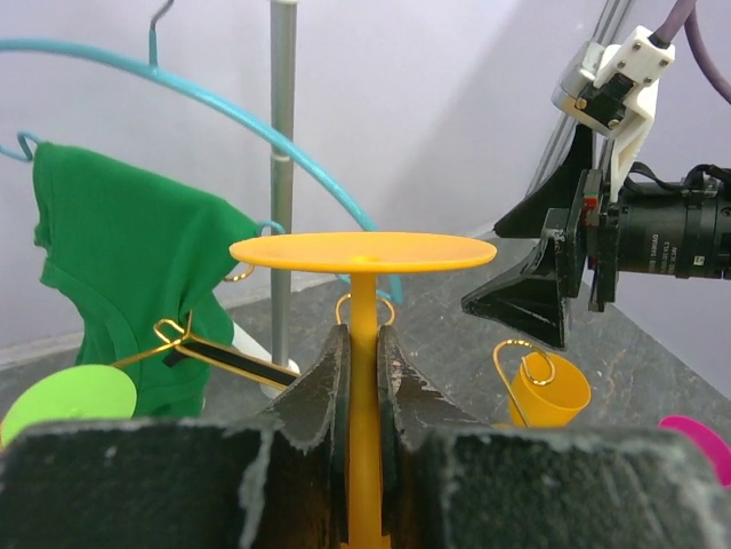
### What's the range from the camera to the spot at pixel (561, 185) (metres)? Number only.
0.330

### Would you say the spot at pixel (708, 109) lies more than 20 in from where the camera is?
Yes.

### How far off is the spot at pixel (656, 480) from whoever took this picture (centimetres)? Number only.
3.1

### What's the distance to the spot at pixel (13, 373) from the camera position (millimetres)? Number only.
610

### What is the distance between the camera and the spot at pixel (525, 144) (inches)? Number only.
36.9

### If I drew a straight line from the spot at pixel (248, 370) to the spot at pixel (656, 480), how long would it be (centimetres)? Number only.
34.0

